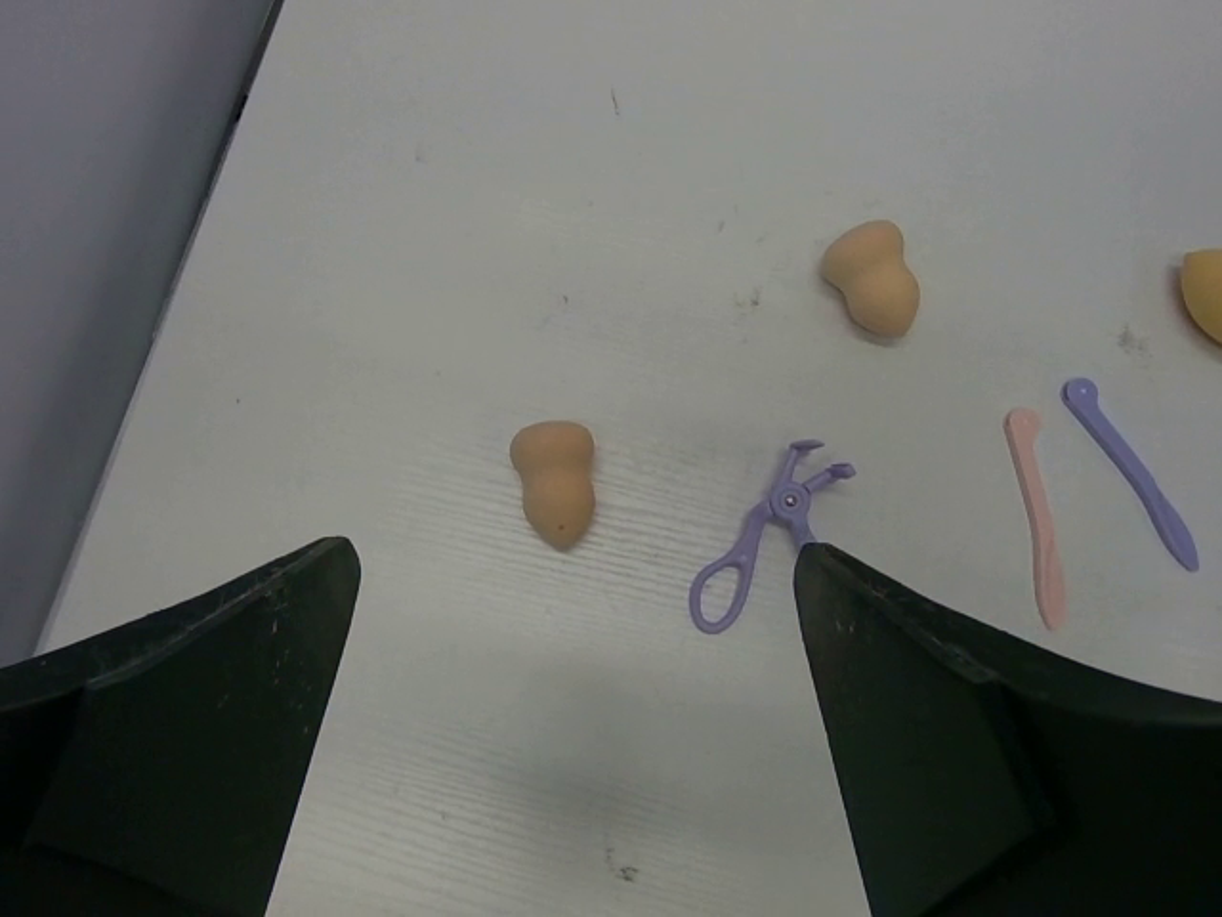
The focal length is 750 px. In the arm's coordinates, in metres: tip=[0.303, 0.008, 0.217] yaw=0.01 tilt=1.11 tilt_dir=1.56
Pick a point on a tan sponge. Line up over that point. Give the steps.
Tan sponge: at (554, 482)
Where the gripper would land: (578, 608)
Gap right in the image ≈ -0.010 m
Gap up in the image ≈ 0.053 m
Image right, in the arm's axes = (cos(yaw), sin(yaw)) = (cos(0.01), sin(0.01)) = (1.000, 0.010)
Image up, in the arm's axes = (-sin(yaw), cos(yaw)) = (-0.010, 1.000)
Move = gap right × image right + gap up × image up = -0.010 × (1.000, 0.010) + 0.053 × (-0.010, 1.000) = (-0.011, 0.053) m
Goal = tip + move = (0.303, 0.008) + (-0.011, 0.053) = (0.292, 0.061) m
Length of the move = √((-0.011)² + 0.053²) = 0.054 m
Lined up already (within 0.02 m)? 0.054 ≥ 0.02, so no
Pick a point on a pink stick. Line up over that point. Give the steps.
Pink stick: at (1033, 512)
Where the gripper would land: (578, 608)
Gap right in the image ≈ 0.216 m
Gap up in the image ≈ 0.045 m
Image right, in the arm's axes = (cos(yaw), sin(yaw)) = (cos(0.01), sin(0.01)) = (1.000, 0.010)
Image up, in the arm's axes = (-sin(yaw), cos(yaw)) = (-0.010, 1.000)
Move = gap right × image right + gap up × image up = 0.216 × (1.000, 0.010) + 0.045 × (-0.010, 1.000) = (0.216, 0.047) m
Goal = tip + move = (0.303, 0.008) + (0.216, 0.047) = (0.519, 0.055) m
Length of the move = √(0.216² + 0.047²) = 0.221 m
Lined up already (within 0.02 m)? 0.221 ≥ 0.02, so no
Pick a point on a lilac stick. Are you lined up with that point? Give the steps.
Lilac stick: at (1131, 470)
Where the gripper would land: (578, 608)
Gap right in the image ≈ 0.268 m
Gap up in the image ≈ 0.065 m
Image right, in the arm's axes = (cos(yaw), sin(yaw)) = (cos(0.01), sin(0.01)) = (1.000, 0.010)
Image up, in the arm's axes = (-sin(yaw), cos(yaw)) = (-0.010, 1.000)
Move = gap right × image right + gap up × image up = 0.268 × (1.000, 0.010) + 0.065 × (-0.010, 1.000) = (0.267, 0.068) m
Goal = tip + move = (0.303, 0.008) + (0.267, 0.068) = (0.570, 0.076) m
Length of the move = √(0.267² + 0.068²) = 0.276 m
Lined up (within 0.02 m)? 0.276 ≥ 0.02, so no
